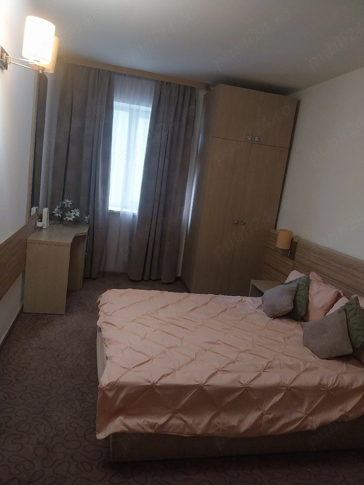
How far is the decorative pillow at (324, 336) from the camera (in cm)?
232.3
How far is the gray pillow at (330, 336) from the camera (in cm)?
232.3
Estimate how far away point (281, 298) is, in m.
2.95
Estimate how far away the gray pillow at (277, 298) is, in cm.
301.7
